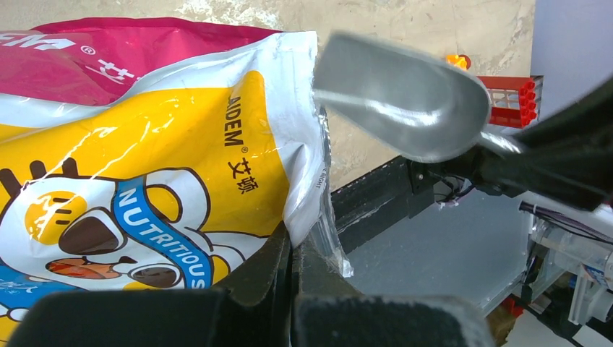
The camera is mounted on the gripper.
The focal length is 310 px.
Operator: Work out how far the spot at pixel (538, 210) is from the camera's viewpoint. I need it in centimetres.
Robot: 74.2 centimetres
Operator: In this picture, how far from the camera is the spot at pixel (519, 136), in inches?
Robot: 10.1 inches
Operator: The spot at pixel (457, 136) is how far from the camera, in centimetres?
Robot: 23.9 centimetres
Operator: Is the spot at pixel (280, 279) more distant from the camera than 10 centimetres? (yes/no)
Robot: No
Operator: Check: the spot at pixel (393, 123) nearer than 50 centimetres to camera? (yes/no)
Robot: Yes
